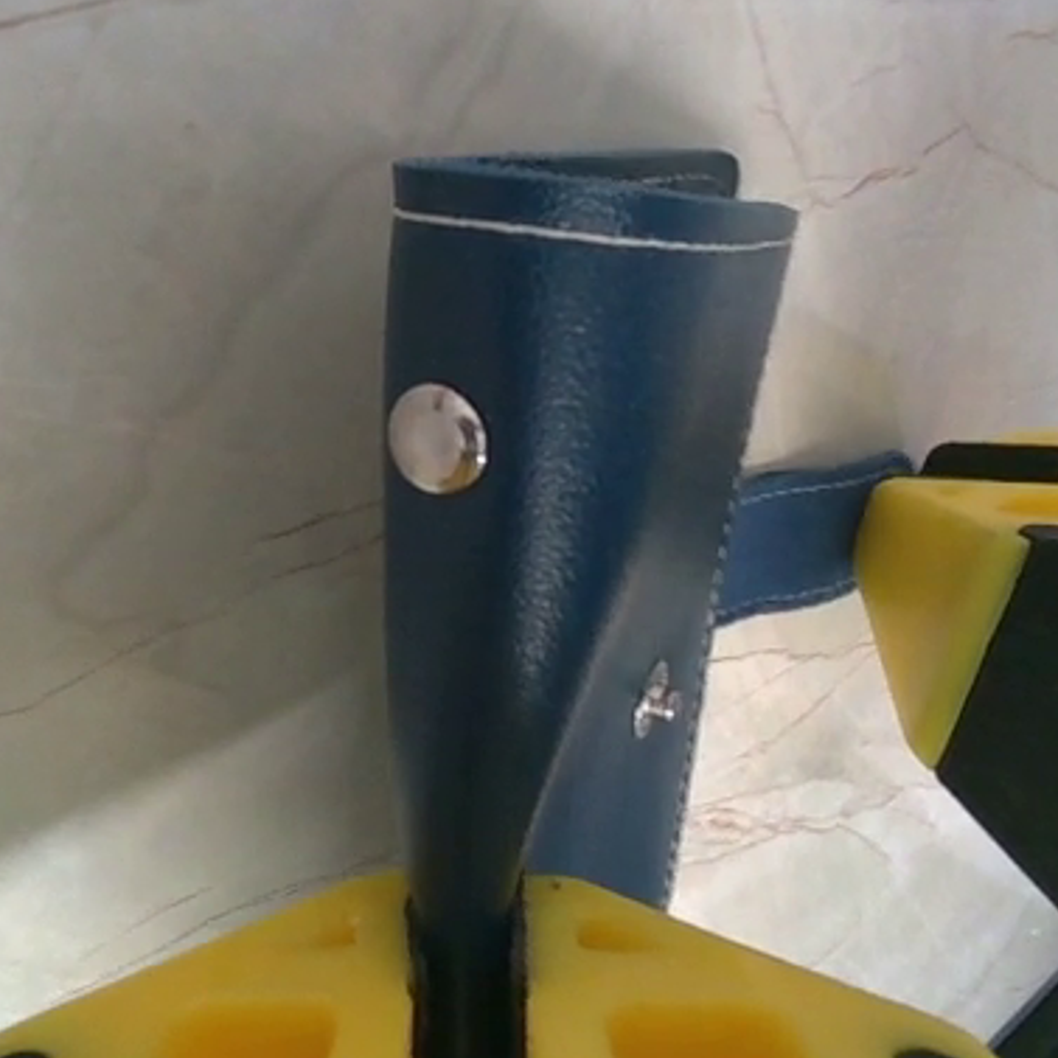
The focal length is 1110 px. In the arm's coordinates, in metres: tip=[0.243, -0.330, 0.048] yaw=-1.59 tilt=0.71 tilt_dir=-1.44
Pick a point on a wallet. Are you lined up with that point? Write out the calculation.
Wallet: pixel (562, 548)
Going straight down, the gripper lands at: (274, 779)
Error right in the image ≈ -0.001 m
Error up in the image ≈ 0.039 m
Image right, in the arm's axes = (cos(yaw), sin(yaw)) = (cos(-1.59), sin(-1.59)) = (-0.019, -1.000)
Image up, in the arm's axes = (-sin(yaw), cos(yaw)) = (1.000, -0.019)
Move = error right × image right + error up × image up = -0.001 × (-0.019, -1.000) + 0.039 × (1.000, -0.019) = (0.039, 0.000) m
Goal = tip + move = (0.243, -0.330) + (0.039, 0.000) = (0.282, -0.330) m
Distance to move = √(0.039² + 0.000²) = 0.039 m
Lined up (within 0.02 m)? 0.039 ≥ 0.02, so no
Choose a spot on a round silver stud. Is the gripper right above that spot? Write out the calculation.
Round silver stud: pixel (442, 439)
Going straight down, the gripper lands at: (274, 779)
Error right in the image ≈ -0.006 m, ignoring height (the point only appears right of the landing spot because of the viewpoint)
Error up in the image ≈ 0.046 m
Image right, in the arm's axes = (cos(yaw), sin(yaw)) = (cos(-1.59), sin(-1.59)) = (-0.019, -1.000)
Image up, in the arm's axes = (-sin(yaw), cos(yaw)) = (1.000, -0.019)
Move = error right × image right + error up × image up = -0.006 × (-0.019, -1.000) + 0.046 × (1.000, -0.019) = (0.046, 0.005) m
Goal = tip + move = (0.243, -0.330) + (0.046, 0.005) = (0.289, -0.325) m
Distance to move = √(0.046² + 0.005²) = 0.046 m
Lined up (within 0.02 m)? 0.046 ≥ 0.02, so no
